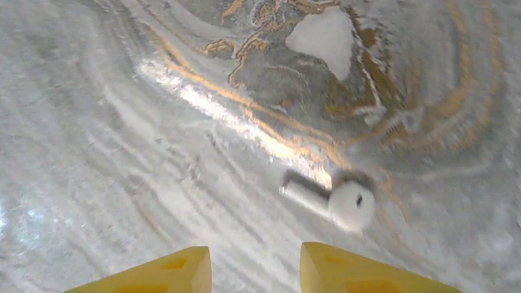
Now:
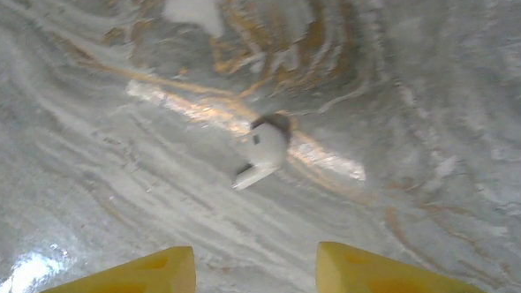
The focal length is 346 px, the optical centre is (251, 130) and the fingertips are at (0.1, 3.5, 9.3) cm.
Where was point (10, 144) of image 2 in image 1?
[55, 127]
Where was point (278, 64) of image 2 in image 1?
[397, 123]
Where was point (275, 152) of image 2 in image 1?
[358, 206]
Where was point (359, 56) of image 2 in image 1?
[490, 135]
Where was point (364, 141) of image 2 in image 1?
[459, 217]
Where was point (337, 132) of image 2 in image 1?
[433, 203]
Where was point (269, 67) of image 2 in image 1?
[385, 123]
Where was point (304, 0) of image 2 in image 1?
[452, 66]
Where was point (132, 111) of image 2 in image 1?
[211, 129]
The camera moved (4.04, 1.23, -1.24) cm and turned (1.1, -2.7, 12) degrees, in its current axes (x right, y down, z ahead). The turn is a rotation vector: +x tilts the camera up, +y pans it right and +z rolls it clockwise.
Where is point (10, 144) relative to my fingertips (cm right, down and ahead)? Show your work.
In image 1: (55, 127)
Lens distortion: small
With the camera's turn undone = (55, 127) rotated by (-1.1, 2.7, -12) degrees = (80, 172)
Disparity in x = 80 - 10 = 70 px
Pixels from centre = 80 - 251 = -171 px
Depth = (focal length · move right - pixels from centre · move ahead) / disparity = (346 · 4.04 - (-171) · (-1.24)) / 70 = (1397.84 - 212.04) / 70 = 1185.8 / 70 = 16.9 cm
Right of the camera ≈ -11.9 cm
Down from the camera ≈ 0.7 cm
Offset = (right, down, depth) - fingertips = (-11.9, 0.7, 16.9) - (0.1, 3.5, 9.3) = (-12.0, -2.8, 7.6) cm
Between the fingers? no
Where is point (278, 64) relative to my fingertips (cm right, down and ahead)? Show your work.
In image 1: (397, 123)
Lens distortion: small
With the camera's turn undone = (397, 123) rotated by (-1.1, 2.7, -12) degrees = (412, 97)
Disparity in x = 412 - 278 = 134 px
Pixels from centre = 412 - 251 = 161 px
Depth = (focal length · move right - pixels from centre · move ahead) / disparity = (346 · 4.04 - 161 · (-1.24)) / 134 = (1397.84 - (-199.64)) / 134 = 1597.48 / 134 = 11.9 cm
Right of the camera = (x - centre x) · depth / focal length = (278 - 251) · 11.9 / 346 = 0.9 cm
Down from the camera = (y - centre y) · depth / focal length = (64 - 130) · 11.9 / 346 = -2.3 cm
Offset = (right, down, depth) - fingertips = (0.9, -2.3, 11.9) - (0.1, 3.5, 9.3) = (0.8, -5.8, 2.6) cm
Between the fingers? no
